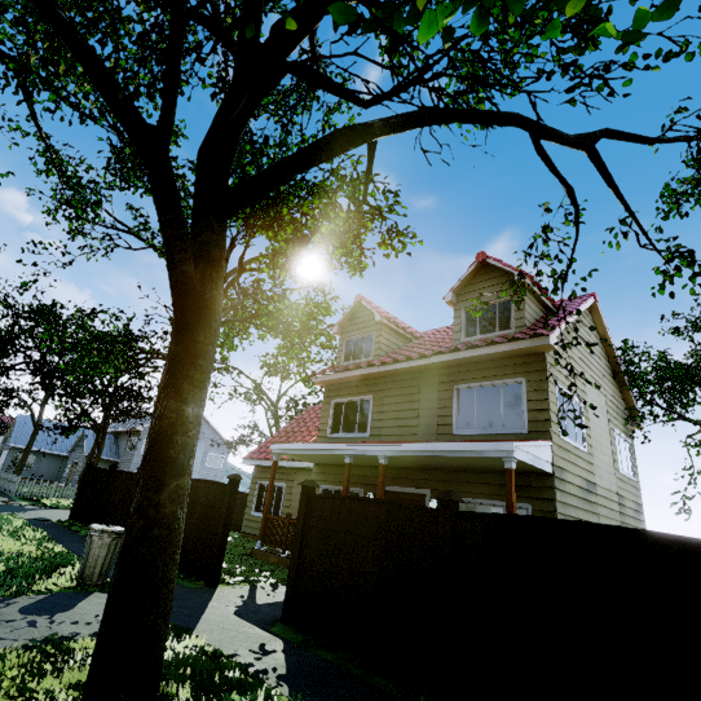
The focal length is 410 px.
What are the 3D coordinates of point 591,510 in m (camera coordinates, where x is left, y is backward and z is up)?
(-6.05, -11.02, -4.02)

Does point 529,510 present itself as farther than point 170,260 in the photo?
Yes

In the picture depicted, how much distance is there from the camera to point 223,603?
759 centimetres

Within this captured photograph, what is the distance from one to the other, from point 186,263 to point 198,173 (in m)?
1.60

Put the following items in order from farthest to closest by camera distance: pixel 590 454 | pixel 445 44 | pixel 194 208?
pixel 590 454
pixel 194 208
pixel 445 44

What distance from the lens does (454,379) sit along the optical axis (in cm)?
1218

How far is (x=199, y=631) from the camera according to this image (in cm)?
587

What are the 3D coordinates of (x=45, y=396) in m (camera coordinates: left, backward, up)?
(26.91, -35.08, -4.05)

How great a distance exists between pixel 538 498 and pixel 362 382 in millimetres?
6636

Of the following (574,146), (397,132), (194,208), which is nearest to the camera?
(194,208)

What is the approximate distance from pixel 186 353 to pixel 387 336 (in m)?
10.9

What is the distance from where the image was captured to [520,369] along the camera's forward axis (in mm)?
10964

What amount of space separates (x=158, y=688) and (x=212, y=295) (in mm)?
4007

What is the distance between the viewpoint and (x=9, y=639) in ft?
15.6

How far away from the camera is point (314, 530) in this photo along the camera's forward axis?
7.22 metres

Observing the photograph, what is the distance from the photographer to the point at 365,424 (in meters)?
14.0

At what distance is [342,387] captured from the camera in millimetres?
15289

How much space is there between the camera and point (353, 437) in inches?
554

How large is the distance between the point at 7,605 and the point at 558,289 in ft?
37.2

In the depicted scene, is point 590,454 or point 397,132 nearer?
point 397,132

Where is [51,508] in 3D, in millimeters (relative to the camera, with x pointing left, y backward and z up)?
(15523, -20813, -8191)

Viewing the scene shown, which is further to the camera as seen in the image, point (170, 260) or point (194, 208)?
point (194, 208)

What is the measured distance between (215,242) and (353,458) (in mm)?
8285
